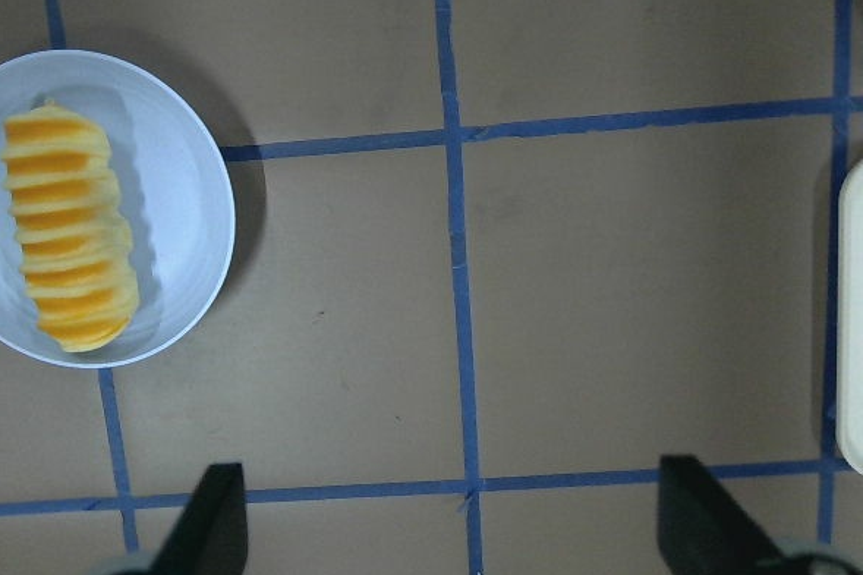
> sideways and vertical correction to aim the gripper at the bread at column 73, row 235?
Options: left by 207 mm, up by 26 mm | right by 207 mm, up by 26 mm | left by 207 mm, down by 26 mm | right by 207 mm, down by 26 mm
left by 207 mm, up by 26 mm
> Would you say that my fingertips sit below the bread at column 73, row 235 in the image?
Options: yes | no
yes
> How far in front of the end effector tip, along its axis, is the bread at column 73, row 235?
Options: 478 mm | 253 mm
253 mm
